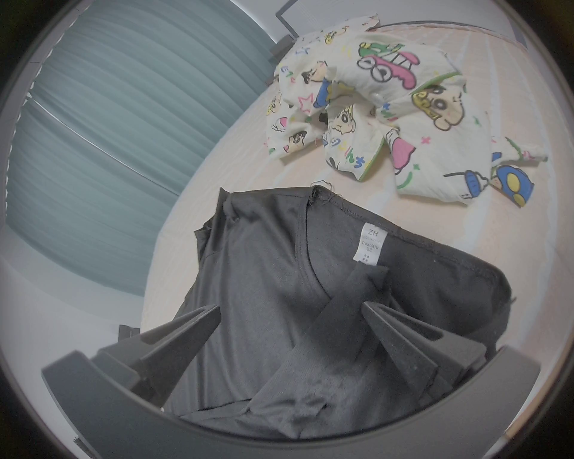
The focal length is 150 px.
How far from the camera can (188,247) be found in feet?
1.232

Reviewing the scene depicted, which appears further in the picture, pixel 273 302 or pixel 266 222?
pixel 266 222

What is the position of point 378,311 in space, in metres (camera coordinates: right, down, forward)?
(0.053, 0.047, 0.074)

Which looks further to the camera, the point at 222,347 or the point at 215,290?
the point at 215,290

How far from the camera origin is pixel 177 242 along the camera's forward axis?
1.583ft

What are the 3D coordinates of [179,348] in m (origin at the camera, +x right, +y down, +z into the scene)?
(-0.047, 0.052, 0.049)

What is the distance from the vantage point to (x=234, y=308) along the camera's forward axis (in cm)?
16.3

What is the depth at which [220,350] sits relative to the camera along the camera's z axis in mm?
146

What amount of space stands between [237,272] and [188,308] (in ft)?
0.504

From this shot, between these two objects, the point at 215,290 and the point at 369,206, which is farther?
the point at 215,290

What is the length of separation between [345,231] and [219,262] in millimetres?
184

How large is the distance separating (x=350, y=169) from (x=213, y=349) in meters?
0.259

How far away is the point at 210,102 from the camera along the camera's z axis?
3.215 feet

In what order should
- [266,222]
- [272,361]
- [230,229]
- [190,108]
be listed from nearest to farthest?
1. [272,361]
2. [266,222]
3. [230,229]
4. [190,108]

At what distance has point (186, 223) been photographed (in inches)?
19.28

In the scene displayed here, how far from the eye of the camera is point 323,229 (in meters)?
0.140

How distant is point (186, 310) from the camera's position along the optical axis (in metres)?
0.237

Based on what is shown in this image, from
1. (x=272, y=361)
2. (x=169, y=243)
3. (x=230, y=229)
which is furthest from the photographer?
(x=169, y=243)

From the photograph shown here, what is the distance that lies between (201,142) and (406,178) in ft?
4.962

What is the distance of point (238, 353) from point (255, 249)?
11.9 cm

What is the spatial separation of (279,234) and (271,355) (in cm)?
11.6

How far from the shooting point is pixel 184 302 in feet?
0.827

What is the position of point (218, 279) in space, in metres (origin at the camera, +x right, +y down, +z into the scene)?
(-0.096, 0.069, 0.202)
